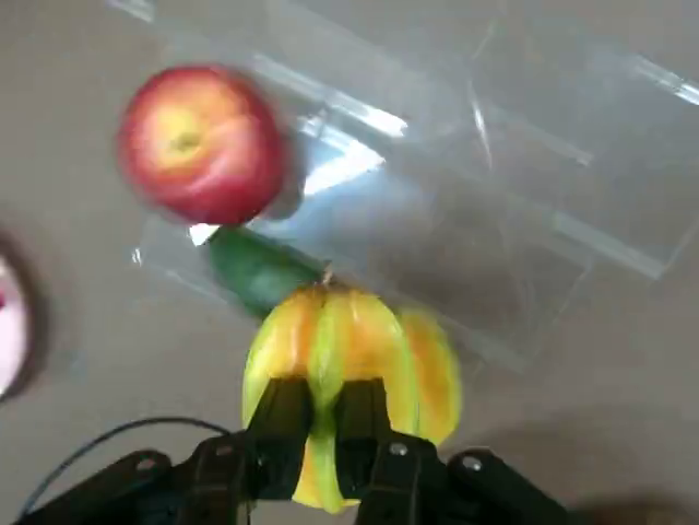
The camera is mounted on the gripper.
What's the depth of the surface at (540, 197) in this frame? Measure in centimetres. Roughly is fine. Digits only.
34
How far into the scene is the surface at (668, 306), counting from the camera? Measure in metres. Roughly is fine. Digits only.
0.35
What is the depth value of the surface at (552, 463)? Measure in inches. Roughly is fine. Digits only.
15
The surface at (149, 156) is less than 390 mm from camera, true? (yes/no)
Yes.
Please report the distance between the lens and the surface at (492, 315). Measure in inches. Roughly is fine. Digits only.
14
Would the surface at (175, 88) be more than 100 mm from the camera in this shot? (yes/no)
Yes.
